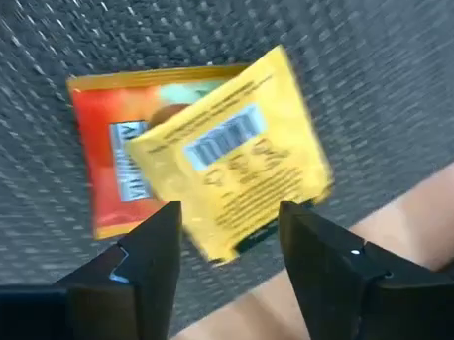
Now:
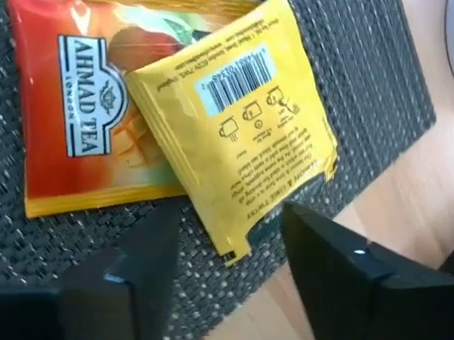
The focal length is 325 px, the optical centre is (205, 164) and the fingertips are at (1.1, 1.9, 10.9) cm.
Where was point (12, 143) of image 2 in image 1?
[87, 190]
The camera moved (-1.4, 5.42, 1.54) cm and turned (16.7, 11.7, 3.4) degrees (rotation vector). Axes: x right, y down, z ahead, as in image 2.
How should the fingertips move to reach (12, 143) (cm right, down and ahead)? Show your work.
In image 1: (87, 190)
Lens distortion: small
Without the rotation = (87, 190) rotated by (-16.7, -11.7, -3.4) degrees = (-4, 310)
Shift in y = 310 - 143 = 167 px
Pixels from centre = 310 - 164 = 146 px
Depth = (focal length * move down - pixels from centre * move ahead) / shift = (325 * 5.42 - 146 * 1.54) / 167 = (1761.5 - 224.84) / 167 = 1536.66 / 167 = 9.2 cm
Right of the camera = (x - centre x) * depth / focal length = (12 - 205) * 9.2 / 325 = -5.5 cm
Down from the camera = (y - centre y) * depth / focal length = (143 - 164) * 9.2 / 325 = -0.6 cm
Offset = (right, down, depth) - fingertips = (-5.5, -0.6, 9.2) - (1.1, 1.9, 10.9) = (-6.6, -2.5, -1.7) cm
Between the fingers? no
